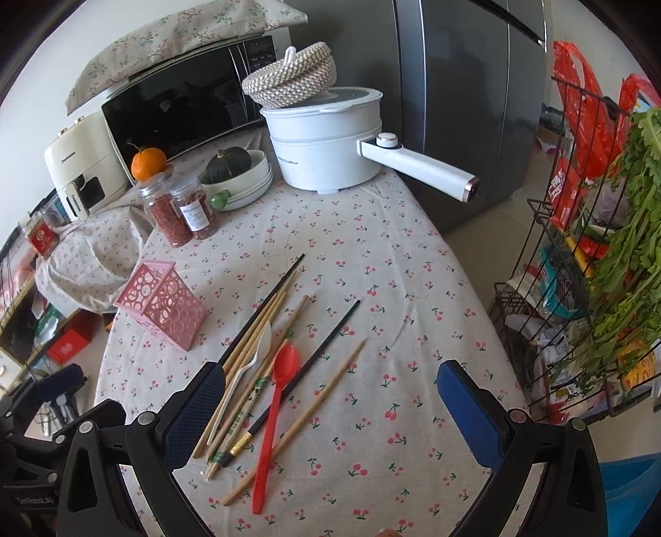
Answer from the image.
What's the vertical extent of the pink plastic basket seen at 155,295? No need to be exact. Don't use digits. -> Four inches.
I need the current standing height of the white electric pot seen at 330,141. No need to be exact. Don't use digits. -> Seven inches.
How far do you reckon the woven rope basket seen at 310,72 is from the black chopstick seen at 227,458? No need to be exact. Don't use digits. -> Twenty-one inches.
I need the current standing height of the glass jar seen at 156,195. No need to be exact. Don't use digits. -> Six inches.
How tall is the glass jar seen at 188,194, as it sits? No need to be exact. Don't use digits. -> Five inches.
